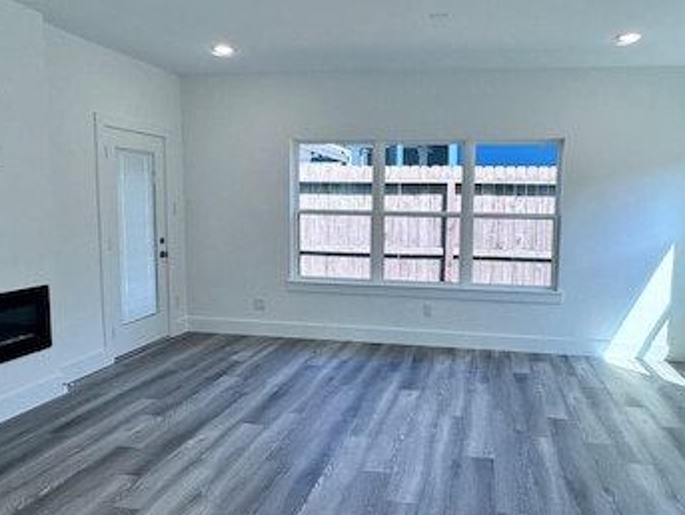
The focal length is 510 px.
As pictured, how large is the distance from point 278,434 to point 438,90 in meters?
3.31

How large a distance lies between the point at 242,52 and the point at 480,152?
7.48ft

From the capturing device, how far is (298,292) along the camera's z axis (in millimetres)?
5296

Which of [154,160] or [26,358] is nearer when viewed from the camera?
[26,358]

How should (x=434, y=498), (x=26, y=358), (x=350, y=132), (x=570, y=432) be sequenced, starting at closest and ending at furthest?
(x=434, y=498) → (x=570, y=432) → (x=26, y=358) → (x=350, y=132)

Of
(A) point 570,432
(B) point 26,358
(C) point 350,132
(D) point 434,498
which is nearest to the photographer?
(D) point 434,498

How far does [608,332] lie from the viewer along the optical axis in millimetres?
4458

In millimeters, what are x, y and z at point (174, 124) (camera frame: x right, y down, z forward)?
(-1614, -1327, 5302)

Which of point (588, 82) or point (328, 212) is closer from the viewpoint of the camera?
point (588, 82)

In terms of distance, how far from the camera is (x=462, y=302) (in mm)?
4837

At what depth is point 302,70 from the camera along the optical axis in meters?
4.94

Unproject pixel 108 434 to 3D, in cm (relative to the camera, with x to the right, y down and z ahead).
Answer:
(-135, 105, 324)

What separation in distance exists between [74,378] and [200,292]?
1.60 metres

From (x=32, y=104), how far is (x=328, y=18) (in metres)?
2.03

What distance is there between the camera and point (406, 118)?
4805mm

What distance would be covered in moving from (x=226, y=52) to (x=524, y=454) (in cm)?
377

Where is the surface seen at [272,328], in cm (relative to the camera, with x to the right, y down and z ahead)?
(-67, 73, 541)

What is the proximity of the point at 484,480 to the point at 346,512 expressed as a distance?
73 centimetres

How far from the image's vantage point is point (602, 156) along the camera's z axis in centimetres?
433

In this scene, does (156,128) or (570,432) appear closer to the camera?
(570,432)

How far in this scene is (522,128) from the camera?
4520 millimetres

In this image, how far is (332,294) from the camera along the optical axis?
5.22m

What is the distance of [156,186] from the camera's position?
509cm
